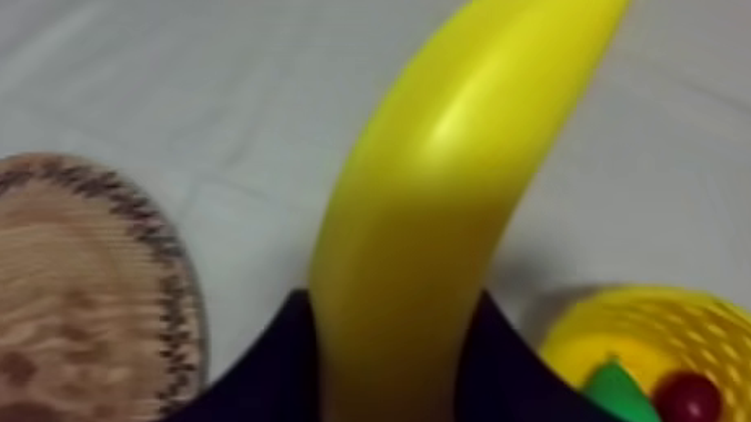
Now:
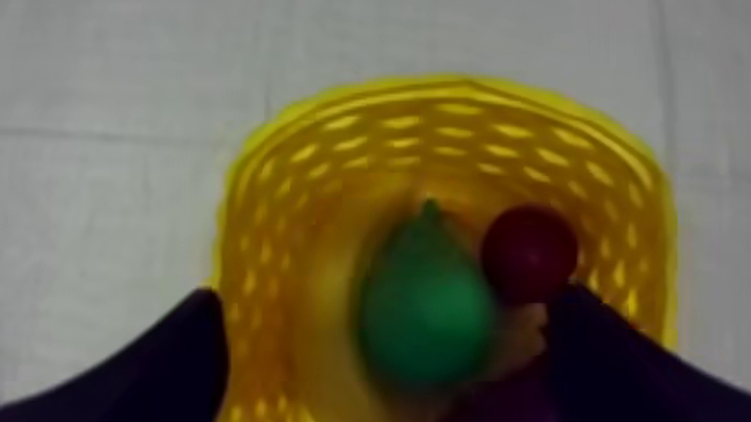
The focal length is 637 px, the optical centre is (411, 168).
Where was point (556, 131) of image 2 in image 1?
[745, 338]
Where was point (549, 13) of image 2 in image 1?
[733, 226]
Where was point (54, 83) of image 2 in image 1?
[333, 172]
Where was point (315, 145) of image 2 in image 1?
[593, 314]
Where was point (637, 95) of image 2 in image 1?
out of view
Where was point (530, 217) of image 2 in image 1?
[699, 386]
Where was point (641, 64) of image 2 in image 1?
out of view
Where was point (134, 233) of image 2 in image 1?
hidden
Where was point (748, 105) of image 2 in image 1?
out of view
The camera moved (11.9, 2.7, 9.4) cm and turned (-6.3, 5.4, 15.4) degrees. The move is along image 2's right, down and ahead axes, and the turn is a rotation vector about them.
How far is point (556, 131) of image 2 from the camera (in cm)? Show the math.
In image 1: (745, 338)
Lens distortion: too large to triangulate
Depth ≈ 25.8 cm
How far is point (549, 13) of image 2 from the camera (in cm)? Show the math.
In image 1: (733, 226)
Lens distortion: too large to triangulate
Depth ≈ 37.1 cm
